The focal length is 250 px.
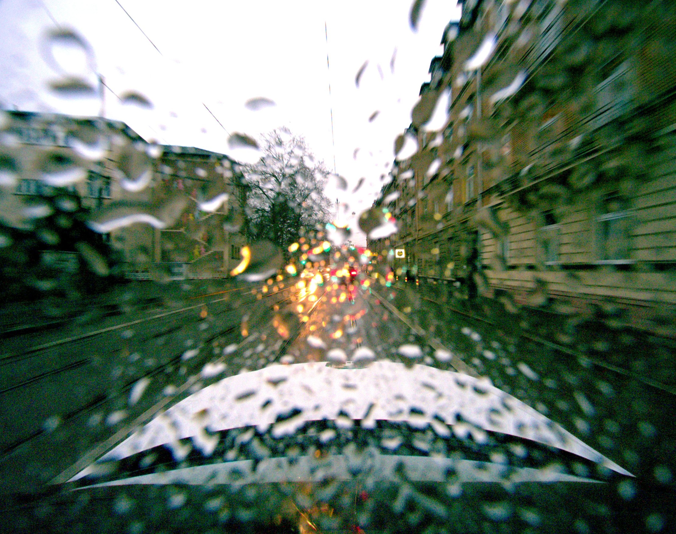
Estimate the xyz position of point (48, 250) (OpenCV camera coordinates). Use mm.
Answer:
(-14473, -715, 12462)

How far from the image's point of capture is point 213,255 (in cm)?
2873

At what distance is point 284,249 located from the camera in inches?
2578

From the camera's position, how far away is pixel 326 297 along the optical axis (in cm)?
1311

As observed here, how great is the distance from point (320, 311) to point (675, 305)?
8428 mm

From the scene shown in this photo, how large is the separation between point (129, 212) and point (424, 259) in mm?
27535

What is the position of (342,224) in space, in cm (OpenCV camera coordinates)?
(-9, -676, 4281)

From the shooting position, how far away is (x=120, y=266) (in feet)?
73.6

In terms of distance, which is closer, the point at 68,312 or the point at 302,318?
the point at 302,318

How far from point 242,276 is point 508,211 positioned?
34265 millimetres

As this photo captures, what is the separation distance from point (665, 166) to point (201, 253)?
3243 cm

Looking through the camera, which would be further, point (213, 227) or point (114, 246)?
point (213, 227)

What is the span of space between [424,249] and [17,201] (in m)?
34.5

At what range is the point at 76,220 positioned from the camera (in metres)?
13.0

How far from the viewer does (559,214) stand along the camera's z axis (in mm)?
8108

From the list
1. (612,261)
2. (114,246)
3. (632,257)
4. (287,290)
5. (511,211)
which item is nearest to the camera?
(632,257)

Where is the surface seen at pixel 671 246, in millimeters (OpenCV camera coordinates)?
(7003, -395, 5379)

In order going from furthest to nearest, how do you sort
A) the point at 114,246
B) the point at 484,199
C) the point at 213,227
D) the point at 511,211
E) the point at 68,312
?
the point at 213,227 > the point at 114,246 > the point at 484,199 > the point at 511,211 > the point at 68,312

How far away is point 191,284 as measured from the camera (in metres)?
25.3

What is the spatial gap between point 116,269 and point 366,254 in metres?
33.5

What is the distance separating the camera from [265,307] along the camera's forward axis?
956 cm

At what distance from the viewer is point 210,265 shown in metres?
26.4

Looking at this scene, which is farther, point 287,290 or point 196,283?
point 196,283
